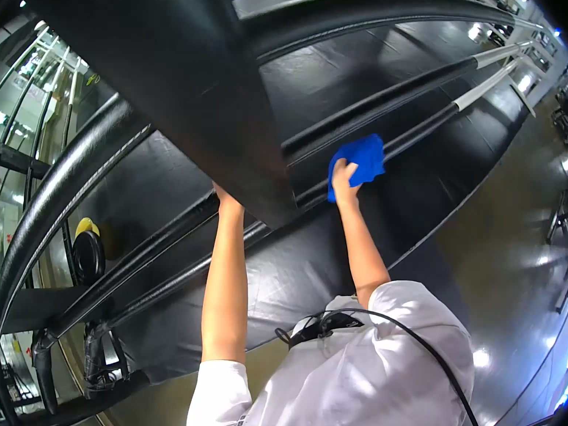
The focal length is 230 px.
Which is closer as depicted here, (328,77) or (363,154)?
(363,154)

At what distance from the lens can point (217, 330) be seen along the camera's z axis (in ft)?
1.08

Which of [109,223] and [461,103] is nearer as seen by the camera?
[461,103]

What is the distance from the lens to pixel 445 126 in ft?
3.92

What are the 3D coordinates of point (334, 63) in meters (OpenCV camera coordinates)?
(0.367, -1.044, 1.304)

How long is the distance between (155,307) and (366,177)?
3.988ft

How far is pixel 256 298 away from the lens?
3.521 feet

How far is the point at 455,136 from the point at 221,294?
5.518 feet

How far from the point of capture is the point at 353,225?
52.6 centimetres

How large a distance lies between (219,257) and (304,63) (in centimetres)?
155.0

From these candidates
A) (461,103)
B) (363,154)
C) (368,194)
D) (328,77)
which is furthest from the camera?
(368,194)

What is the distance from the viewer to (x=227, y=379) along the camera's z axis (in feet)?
0.90

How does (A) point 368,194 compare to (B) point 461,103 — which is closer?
(B) point 461,103

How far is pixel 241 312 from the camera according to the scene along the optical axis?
36.0 centimetres

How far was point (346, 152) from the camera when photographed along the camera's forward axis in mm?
524

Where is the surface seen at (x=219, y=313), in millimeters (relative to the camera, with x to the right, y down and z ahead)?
(-107, 169, 342)

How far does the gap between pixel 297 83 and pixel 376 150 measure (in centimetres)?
107.0

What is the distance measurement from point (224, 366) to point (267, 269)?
811 millimetres

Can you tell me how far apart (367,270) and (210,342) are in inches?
14.34

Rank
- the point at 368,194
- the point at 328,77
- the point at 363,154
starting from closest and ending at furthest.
1. the point at 363,154
2. the point at 328,77
3. the point at 368,194

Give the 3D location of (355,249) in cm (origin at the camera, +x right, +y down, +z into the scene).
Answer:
(17.1, 8.5, 51.6)

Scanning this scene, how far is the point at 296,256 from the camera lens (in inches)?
44.48

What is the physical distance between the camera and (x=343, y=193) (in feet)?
1.77
